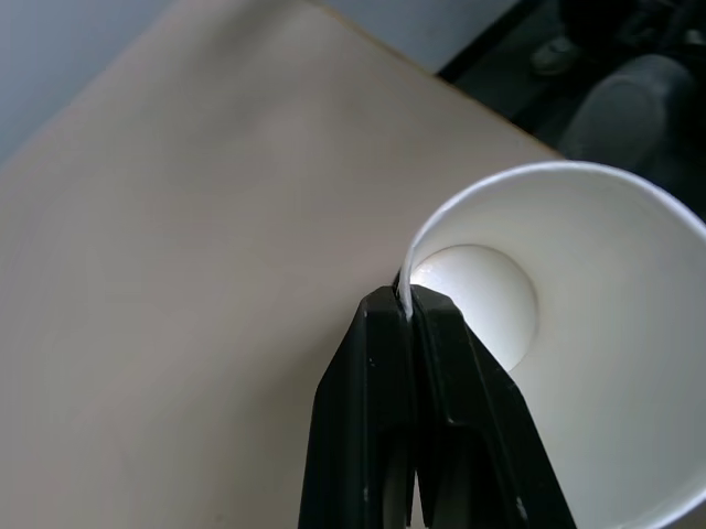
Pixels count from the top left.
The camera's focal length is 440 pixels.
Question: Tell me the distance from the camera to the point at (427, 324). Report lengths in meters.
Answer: 0.072

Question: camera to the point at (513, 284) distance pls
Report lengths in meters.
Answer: 0.137

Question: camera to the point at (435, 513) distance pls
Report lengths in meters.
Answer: 0.066

